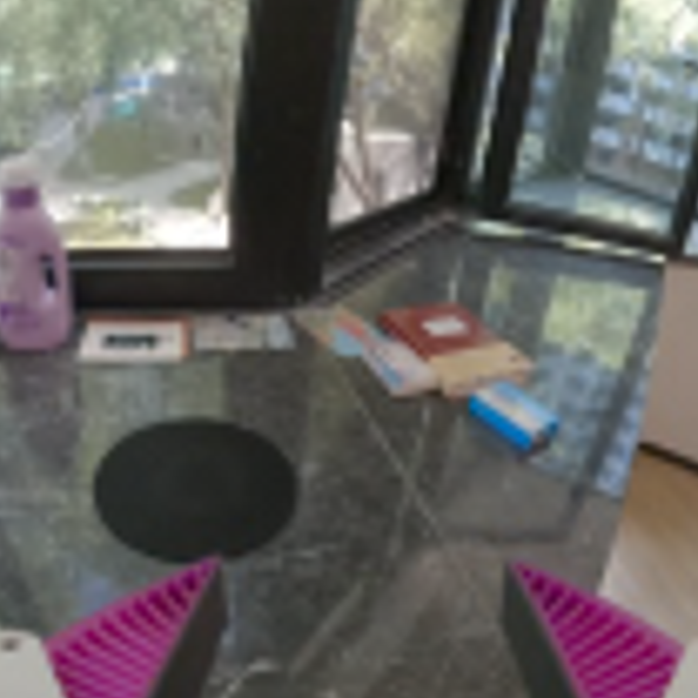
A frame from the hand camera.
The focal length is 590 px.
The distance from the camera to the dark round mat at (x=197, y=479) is 60.4 centimetres.
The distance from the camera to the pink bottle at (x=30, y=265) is 70.5 centimetres.
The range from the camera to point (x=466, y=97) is 134.9 centimetres.
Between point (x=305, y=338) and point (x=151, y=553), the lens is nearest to point (x=151, y=553).
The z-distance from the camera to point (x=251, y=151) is 80.0 centimetres.
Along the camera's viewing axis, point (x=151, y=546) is 51.5 centimetres out.
